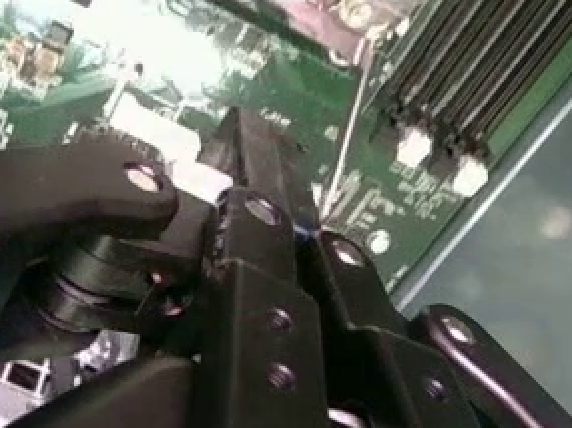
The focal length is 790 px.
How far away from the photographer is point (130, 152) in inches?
4.56

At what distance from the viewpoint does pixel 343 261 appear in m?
0.127

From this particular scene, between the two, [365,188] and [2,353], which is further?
[365,188]

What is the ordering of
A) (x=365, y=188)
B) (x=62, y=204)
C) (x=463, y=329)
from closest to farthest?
(x=62, y=204) < (x=463, y=329) < (x=365, y=188)

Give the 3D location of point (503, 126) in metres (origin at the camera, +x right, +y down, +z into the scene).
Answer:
(0.066, -0.027, 0.251)

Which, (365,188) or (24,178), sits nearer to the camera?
(24,178)

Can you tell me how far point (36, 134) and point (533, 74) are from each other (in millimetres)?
154

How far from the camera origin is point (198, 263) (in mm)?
112

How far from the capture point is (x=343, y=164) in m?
0.257

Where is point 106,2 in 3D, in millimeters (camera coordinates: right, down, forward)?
(-53, -62, 226)

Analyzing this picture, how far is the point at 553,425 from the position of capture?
0.366ft

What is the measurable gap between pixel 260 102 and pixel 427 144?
52 millimetres

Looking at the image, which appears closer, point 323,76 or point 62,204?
point 62,204

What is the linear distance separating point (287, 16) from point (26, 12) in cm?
7.7

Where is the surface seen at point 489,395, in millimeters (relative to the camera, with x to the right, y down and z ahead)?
(28, 25, 113)

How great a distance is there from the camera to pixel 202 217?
12.4 cm

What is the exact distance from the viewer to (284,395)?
0.263 ft

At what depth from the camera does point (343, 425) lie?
0.312 ft

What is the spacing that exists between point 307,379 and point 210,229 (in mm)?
39

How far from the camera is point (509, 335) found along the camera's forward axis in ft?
0.735

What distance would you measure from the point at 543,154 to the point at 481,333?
0.135 meters

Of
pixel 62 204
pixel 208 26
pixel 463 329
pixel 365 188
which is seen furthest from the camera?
pixel 365 188

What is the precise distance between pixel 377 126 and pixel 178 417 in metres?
0.166
